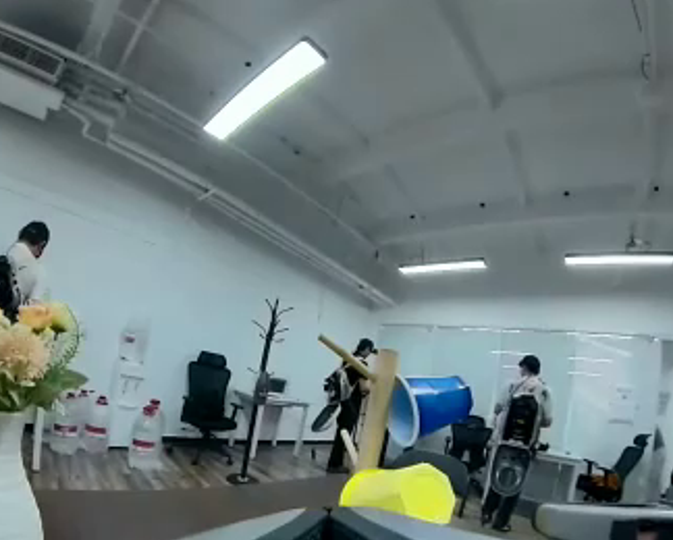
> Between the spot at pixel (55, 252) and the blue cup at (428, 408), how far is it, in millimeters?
3276
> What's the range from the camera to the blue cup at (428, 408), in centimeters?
25.5
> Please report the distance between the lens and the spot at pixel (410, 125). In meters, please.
3.231
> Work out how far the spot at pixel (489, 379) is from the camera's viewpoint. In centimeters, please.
406.3
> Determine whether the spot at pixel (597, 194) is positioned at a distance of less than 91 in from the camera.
no
